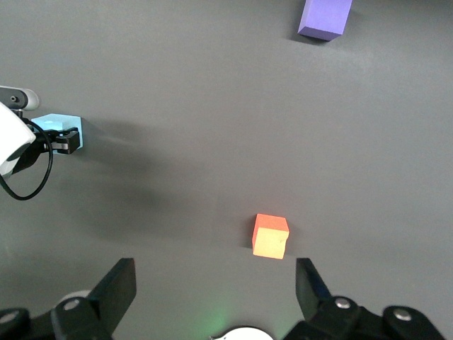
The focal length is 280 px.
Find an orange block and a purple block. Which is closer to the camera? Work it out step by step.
Orange block: pixel (271, 233), depth: about 52.7 cm
Purple block: pixel (324, 17), depth: about 42.5 cm
Compare the depths: 42.5 < 52.7
Closer: purple block
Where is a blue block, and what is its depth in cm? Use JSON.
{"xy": [49, 122], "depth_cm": 49.2}
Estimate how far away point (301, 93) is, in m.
0.51
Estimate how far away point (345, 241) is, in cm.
58.7
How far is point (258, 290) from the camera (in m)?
0.63
